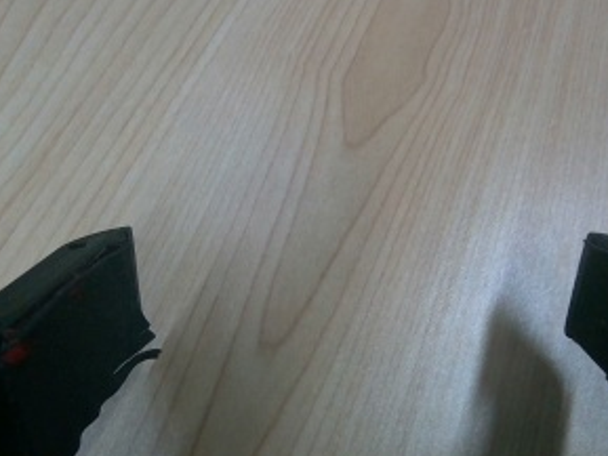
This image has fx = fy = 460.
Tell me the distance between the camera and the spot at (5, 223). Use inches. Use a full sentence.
The image puts the spot at (5, 223) at a depth of 4.7 inches.
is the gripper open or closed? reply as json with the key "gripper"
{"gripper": "open"}
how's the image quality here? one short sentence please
it's a bit soft and grainy, with fairly dim lighting.
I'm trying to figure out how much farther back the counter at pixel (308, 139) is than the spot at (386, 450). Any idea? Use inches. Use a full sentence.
The counter at pixel (308, 139) is more remote from the camera than the spot at (386, 450) by 1.3 inches.
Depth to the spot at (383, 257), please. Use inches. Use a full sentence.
The distance from the camera to the spot at (383, 257) is 4.4 inches.
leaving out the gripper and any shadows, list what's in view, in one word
wood
